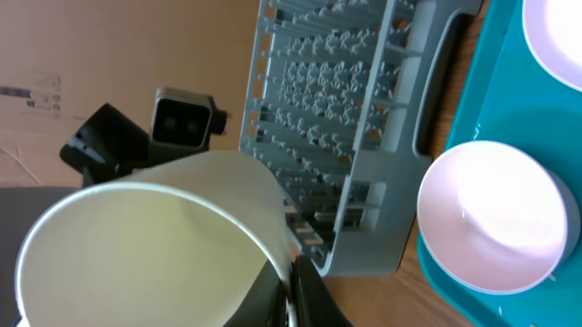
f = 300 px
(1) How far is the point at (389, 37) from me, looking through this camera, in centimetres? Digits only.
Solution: 28.8
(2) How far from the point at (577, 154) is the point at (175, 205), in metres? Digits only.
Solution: 0.282
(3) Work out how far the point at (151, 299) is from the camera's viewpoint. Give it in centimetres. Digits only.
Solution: 11.1
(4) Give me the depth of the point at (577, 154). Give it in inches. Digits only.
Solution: 8.6
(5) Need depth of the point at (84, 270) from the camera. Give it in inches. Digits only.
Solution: 3.7
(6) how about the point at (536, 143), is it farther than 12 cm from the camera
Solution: yes
